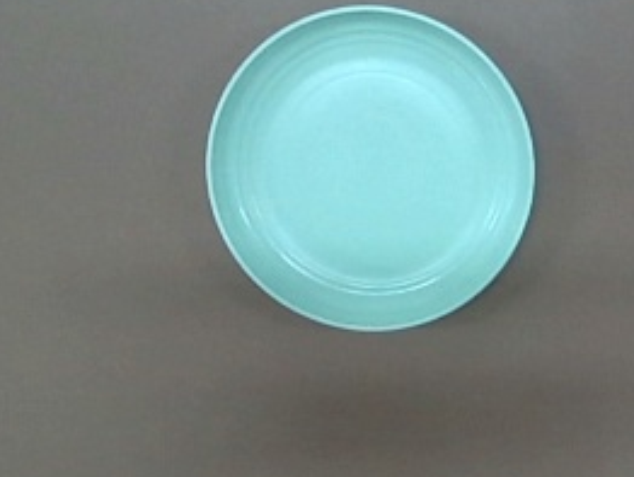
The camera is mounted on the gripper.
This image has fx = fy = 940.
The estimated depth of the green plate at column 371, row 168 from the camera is 58.7 centimetres.
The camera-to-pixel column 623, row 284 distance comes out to 58.6 centimetres.
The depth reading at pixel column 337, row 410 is 63.0 centimetres.
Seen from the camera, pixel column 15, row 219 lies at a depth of 63.2 centimetres.
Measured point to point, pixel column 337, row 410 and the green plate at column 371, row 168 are 16.5 centimetres apart.
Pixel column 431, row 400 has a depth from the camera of 62.0 centimetres.
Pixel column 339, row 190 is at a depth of 59.2 centimetres.
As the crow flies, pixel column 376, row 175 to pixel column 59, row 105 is 20.2 centimetres.
